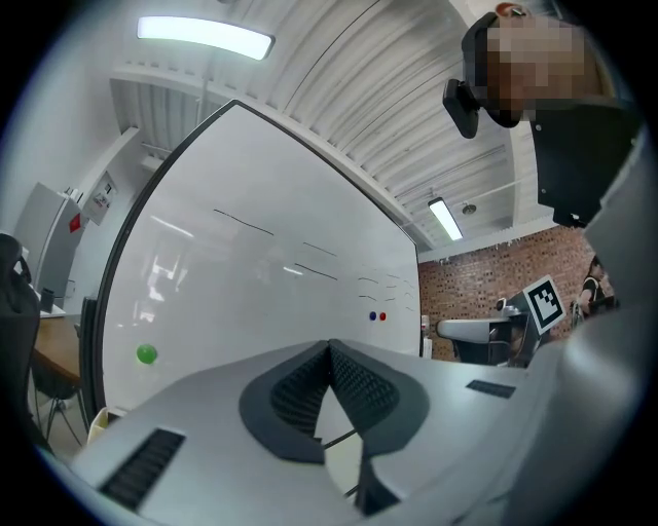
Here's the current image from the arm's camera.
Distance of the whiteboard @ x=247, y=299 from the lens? 10.7 in or so.
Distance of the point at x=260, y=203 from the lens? 12.9 in or so.
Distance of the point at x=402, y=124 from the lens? 49.8 in or so.
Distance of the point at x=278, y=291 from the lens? 12.5 in or so.
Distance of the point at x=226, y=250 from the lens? 10.3 in or so.
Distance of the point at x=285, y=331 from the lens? 12.2 in or so.
